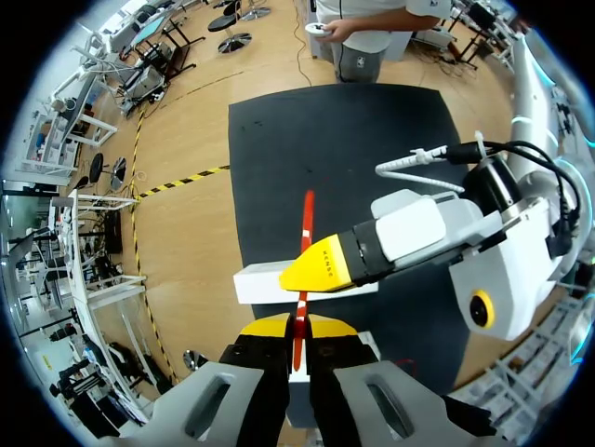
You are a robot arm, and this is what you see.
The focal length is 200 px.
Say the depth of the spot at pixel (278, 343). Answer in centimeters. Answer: around 7.9 cm
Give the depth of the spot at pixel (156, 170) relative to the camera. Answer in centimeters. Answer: around 132.7 cm
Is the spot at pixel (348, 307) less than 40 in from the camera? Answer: yes
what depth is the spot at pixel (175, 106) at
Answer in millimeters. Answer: around 1296 mm
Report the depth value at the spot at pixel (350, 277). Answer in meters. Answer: around 0.093 m
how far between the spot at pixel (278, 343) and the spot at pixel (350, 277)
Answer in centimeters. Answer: around 4.7 cm
